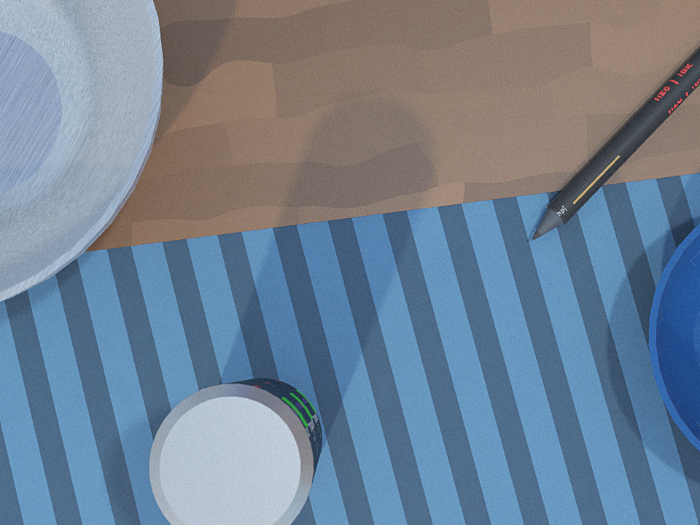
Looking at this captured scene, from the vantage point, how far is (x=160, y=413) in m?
0.48

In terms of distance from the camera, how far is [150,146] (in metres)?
0.42

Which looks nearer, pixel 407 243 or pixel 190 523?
pixel 190 523

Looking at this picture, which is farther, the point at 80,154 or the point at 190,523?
the point at 80,154

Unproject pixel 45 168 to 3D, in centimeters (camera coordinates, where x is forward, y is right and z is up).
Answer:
(48.2, -13.6, 4.2)

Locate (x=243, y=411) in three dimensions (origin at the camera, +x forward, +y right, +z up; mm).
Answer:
(344, -34, -48)

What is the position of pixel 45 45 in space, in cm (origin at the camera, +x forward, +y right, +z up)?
(48.6, -13.8, 9.8)

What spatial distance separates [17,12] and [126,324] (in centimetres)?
15.0

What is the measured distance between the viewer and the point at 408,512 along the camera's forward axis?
473 millimetres

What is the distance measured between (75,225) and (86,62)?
79 millimetres

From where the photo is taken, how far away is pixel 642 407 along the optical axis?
47.8 cm

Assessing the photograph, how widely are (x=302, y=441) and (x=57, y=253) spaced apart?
6.12 inches

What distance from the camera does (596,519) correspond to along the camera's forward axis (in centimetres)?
47.3

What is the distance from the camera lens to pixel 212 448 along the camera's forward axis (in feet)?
1.13

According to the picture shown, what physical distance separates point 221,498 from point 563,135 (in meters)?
0.24

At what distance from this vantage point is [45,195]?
47.8cm

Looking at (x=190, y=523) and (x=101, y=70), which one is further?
(x=101, y=70)

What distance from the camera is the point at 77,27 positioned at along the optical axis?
0.48 meters

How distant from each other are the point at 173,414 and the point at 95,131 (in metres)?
0.18

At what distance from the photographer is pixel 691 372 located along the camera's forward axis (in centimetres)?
47.2

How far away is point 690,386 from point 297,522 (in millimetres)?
182
